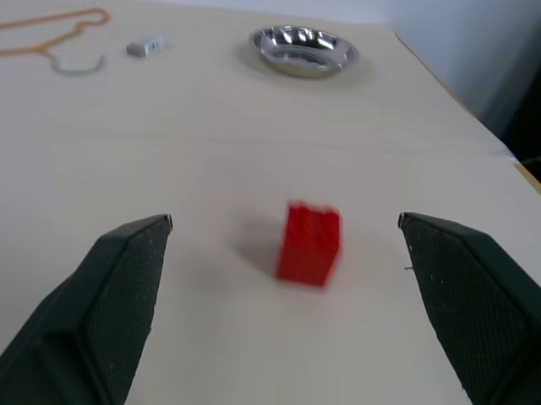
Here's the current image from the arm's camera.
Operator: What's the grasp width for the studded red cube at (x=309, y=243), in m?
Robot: 0.031 meters
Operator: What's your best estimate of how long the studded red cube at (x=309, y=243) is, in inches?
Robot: 1.8 inches
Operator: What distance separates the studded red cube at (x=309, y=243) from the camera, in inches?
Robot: 7.2 inches
